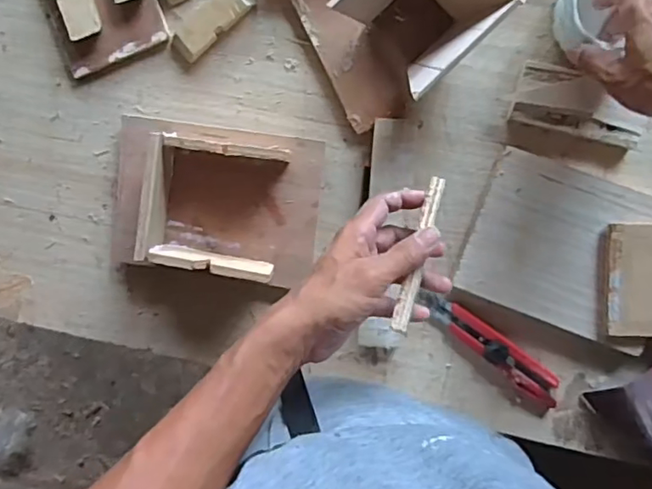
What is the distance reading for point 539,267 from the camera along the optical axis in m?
0.555

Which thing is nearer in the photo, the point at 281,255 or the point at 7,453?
the point at 281,255

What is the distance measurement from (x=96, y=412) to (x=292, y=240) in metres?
1.193

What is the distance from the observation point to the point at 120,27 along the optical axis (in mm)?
542

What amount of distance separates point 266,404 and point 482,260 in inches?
10.48

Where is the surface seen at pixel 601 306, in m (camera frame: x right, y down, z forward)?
(0.254, 0.056, 0.549)

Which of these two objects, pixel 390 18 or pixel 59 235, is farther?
pixel 59 235

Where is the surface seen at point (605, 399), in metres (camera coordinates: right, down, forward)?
(0.264, 0.145, 0.571)

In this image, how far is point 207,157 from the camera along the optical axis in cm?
54.8

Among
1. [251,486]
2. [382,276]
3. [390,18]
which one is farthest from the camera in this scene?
[390,18]

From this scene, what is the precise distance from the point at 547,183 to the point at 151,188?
1.201 feet

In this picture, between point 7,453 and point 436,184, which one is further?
point 7,453

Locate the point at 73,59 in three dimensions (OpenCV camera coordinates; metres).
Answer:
(-0.257, -0.188, 0.548)

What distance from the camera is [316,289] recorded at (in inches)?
15.64

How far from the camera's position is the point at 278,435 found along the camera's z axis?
42.8cm

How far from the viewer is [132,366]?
1.490 m

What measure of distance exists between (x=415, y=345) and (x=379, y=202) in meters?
0.198

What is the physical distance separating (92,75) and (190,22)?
0.116 metres

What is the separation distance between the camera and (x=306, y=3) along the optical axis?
20.95 inches

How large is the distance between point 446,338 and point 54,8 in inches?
20.12

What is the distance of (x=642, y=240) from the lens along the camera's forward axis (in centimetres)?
53.0

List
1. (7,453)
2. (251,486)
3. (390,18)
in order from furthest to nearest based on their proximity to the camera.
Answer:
1. (7,453)
2. (390,18)
3. (251,486)

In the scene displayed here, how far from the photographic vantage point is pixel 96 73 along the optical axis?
559 mm
